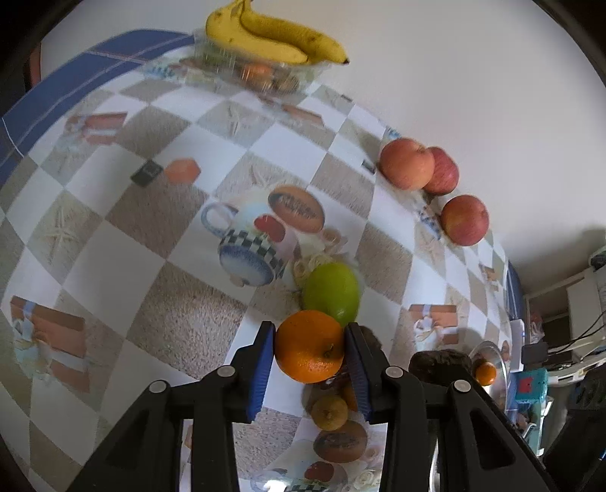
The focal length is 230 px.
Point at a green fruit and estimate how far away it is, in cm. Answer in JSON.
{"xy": [331, 291], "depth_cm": 14.8}
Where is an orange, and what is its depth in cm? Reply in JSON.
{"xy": [308, 349], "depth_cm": 10.7}
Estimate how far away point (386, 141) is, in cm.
31.9
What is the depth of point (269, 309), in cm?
16.1
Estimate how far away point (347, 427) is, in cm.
15.4
